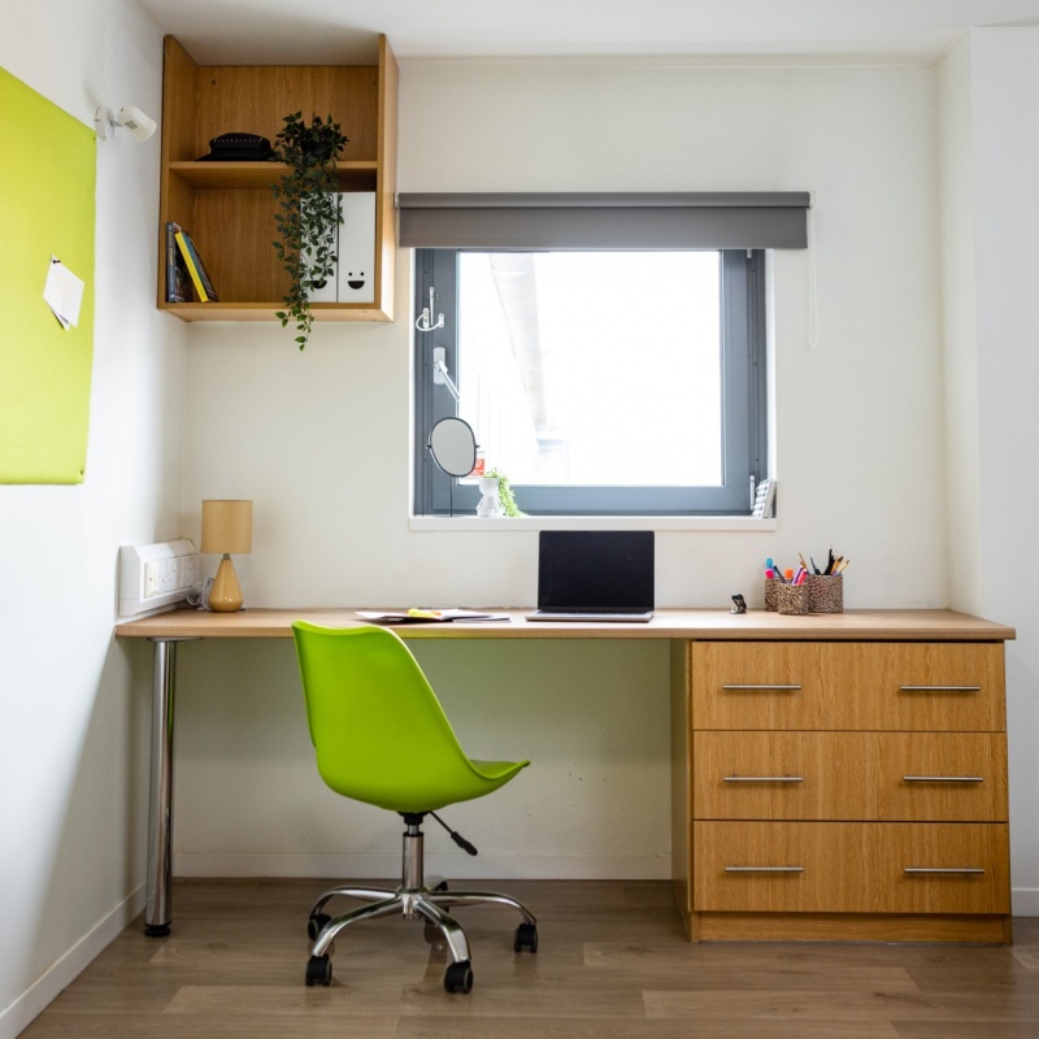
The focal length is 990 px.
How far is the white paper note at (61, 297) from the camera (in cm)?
218.8
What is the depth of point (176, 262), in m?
2.78
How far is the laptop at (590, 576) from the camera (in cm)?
279.9
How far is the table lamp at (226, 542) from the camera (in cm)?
277.3
